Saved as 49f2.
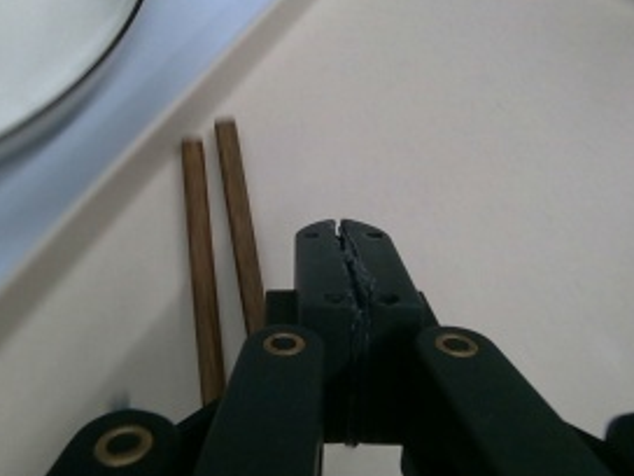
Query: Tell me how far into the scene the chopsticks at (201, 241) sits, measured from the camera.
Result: About 14.6 centimetres.
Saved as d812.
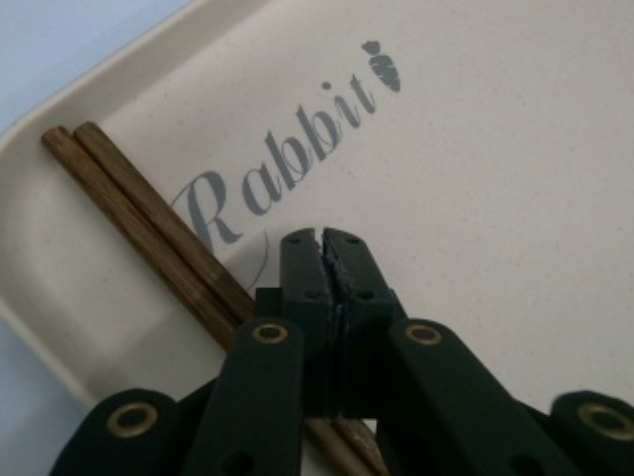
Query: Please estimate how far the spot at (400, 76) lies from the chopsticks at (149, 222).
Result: Somewhere around 9.3 centimetres.
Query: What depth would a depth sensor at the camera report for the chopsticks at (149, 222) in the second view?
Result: Looks like 10.8 centimetres.
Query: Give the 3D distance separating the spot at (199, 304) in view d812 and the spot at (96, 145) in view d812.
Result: They're about 5.1 centimetres apart.
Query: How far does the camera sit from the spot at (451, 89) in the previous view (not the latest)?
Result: Estimated at 18.7 centimetres.
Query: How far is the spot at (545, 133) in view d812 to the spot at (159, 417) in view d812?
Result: 14.7 centimetres
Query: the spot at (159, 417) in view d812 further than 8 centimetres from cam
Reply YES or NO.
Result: NO
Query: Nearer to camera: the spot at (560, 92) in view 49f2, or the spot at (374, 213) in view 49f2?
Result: The spot at (374, 213) in view 49f2.
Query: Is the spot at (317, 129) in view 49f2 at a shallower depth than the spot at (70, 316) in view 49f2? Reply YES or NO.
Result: NO
